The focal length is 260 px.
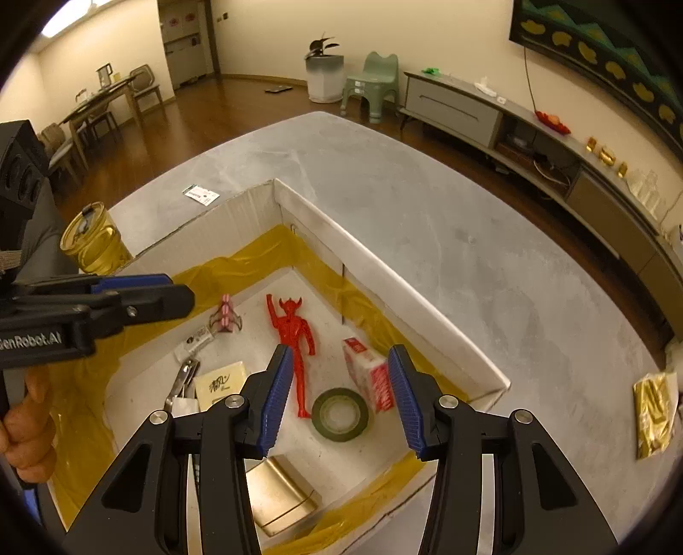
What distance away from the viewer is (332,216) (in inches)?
13.41

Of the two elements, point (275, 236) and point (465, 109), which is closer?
point (275, 236)

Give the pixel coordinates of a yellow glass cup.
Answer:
[91, 238]

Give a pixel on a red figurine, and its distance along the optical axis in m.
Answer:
[293,333], 0.236 m

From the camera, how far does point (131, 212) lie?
375 millimetres

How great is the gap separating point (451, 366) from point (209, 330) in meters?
0.22

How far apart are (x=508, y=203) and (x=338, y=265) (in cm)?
139.2

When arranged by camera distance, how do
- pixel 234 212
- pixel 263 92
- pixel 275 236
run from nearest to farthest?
pixel 234 212
pixel 275 236
pixel 263 92

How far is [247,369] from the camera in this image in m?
0.22

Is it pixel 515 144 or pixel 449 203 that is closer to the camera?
pixel 449 203

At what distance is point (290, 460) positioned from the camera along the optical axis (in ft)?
0.58

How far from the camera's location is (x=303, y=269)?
24.5 cm

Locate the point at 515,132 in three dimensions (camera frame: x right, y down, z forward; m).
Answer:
(1.068, -0.908, 1.125)

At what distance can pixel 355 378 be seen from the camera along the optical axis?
20.8 cm

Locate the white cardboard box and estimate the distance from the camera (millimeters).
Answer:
[384, 273], 137 millimeters

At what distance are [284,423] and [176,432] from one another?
152mm

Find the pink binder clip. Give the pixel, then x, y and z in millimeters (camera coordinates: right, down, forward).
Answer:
[226,318], at (-108, 35, 237)

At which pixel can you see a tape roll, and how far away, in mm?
(340, 414), 195 mm

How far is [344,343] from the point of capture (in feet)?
0.75

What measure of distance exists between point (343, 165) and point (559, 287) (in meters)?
0.39

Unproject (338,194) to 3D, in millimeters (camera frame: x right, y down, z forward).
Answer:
(1, -128, 369)

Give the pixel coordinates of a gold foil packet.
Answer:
(653, 414)

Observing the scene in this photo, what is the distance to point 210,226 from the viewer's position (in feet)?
0.58
